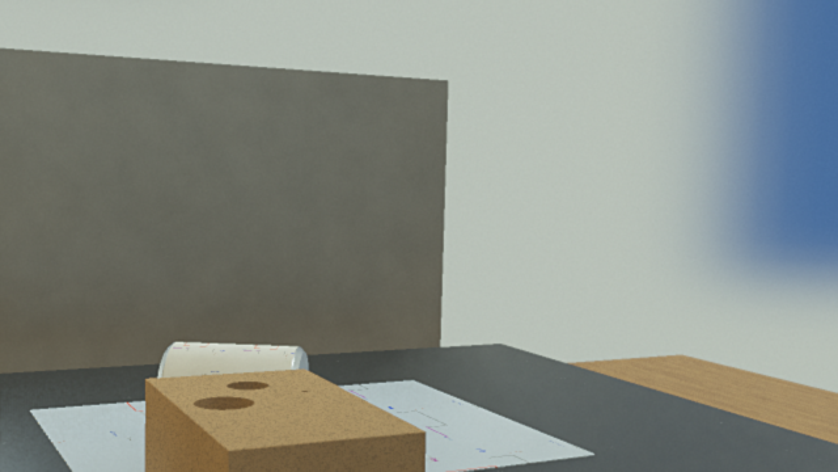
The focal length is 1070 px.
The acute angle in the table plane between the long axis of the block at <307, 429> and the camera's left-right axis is 63°.
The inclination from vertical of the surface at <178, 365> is 42°.
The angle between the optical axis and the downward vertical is 86°.
